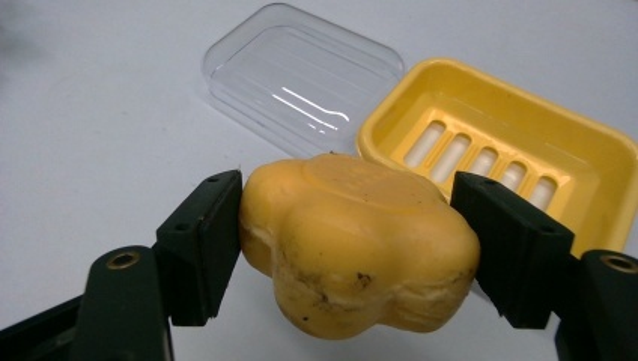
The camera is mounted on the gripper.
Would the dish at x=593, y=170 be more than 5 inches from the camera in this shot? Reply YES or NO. YES.
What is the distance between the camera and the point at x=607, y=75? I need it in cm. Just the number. 23.6
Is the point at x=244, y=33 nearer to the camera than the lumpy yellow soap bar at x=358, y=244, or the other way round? lumpy yellow soap bar at x=358, y=244
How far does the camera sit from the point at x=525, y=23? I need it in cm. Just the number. 26.8
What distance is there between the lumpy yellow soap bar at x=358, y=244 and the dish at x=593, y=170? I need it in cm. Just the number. 18.3
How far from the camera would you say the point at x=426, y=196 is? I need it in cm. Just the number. 8.4
